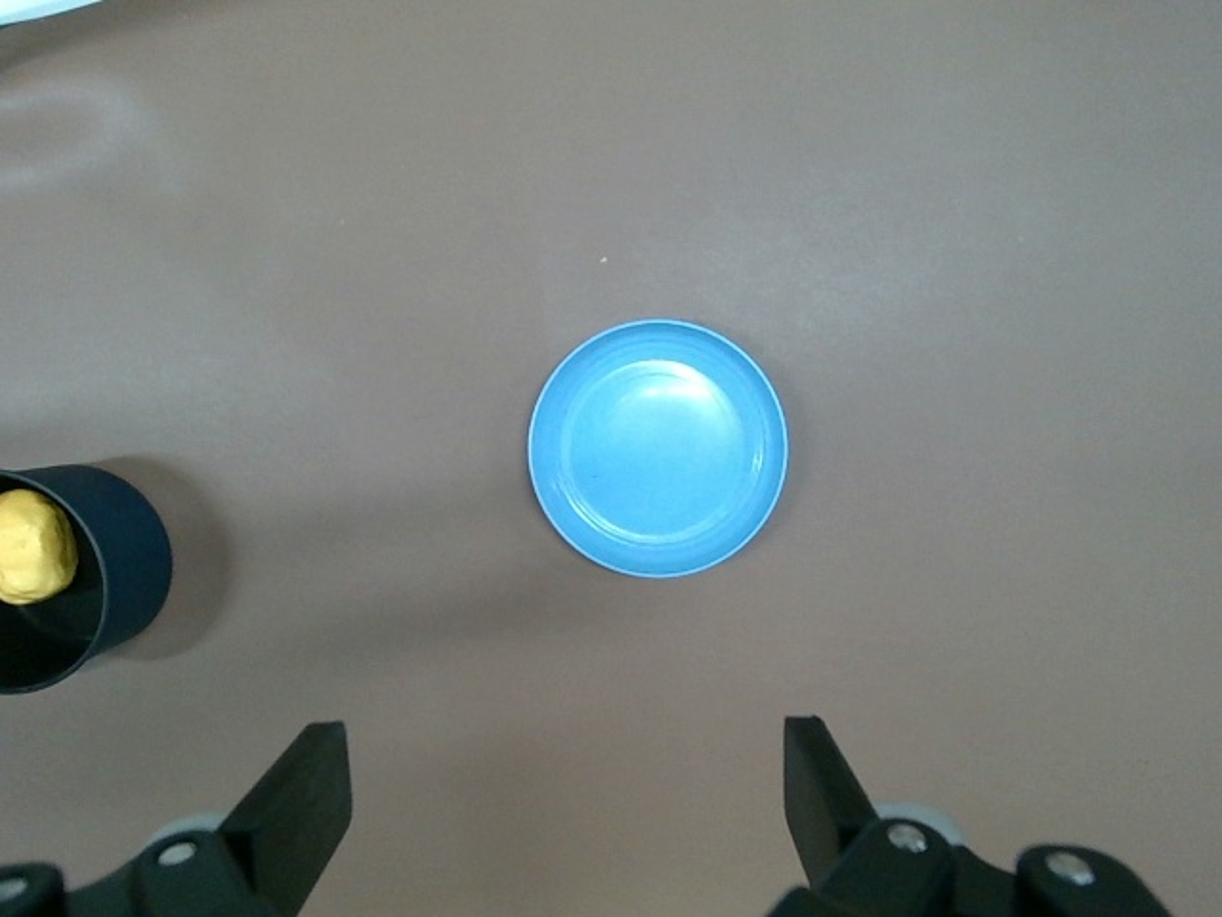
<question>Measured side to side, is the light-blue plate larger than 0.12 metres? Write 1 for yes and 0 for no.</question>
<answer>1</answer>
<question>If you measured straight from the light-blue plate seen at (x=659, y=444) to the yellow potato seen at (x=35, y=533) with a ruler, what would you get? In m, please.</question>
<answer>~0.491 metres.</answer>
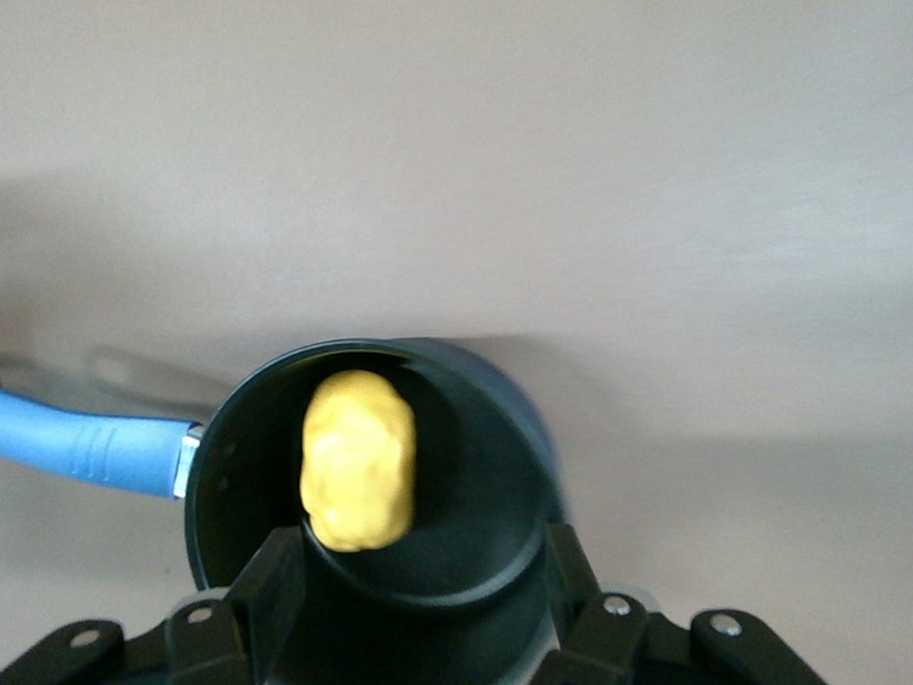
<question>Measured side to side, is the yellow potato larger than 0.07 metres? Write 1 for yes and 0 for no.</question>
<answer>0</answer>
